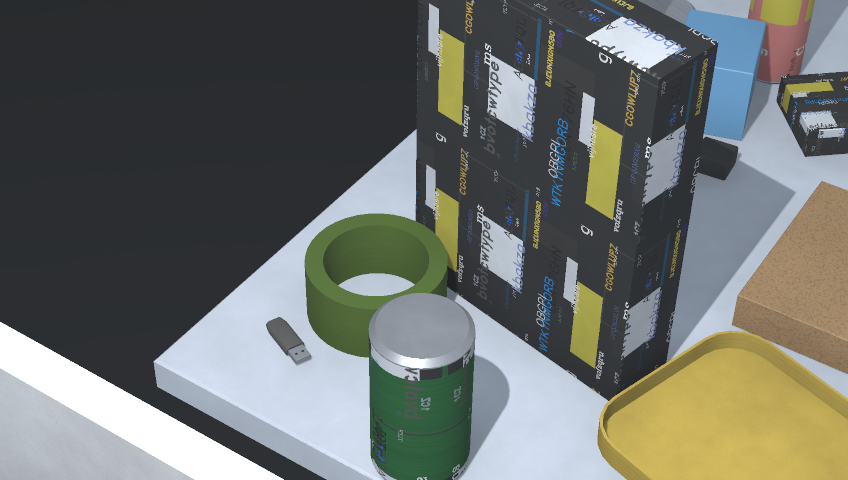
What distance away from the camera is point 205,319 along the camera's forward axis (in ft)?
3.743

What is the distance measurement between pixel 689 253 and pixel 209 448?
25.34 inches

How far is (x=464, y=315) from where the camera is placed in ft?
3.189

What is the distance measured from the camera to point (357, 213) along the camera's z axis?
1.232 m

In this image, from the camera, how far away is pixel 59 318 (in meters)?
2.080

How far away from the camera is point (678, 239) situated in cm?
102.3

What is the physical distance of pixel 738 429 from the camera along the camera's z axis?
1.063m

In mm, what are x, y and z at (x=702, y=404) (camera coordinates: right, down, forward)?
(192, 113, 1080)

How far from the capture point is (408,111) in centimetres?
243.3

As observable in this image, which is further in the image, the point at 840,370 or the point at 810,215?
the point at 810,215

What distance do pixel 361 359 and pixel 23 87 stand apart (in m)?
1.513

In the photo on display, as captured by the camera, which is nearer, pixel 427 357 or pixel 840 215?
pixel 427 357

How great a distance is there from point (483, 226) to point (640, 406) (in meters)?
0.165

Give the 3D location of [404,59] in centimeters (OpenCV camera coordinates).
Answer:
(-3.2, -29.2, 253.9)

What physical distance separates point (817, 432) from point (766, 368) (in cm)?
6.5

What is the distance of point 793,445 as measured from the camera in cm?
105.3

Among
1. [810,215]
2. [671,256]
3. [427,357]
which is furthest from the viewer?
[810,215]
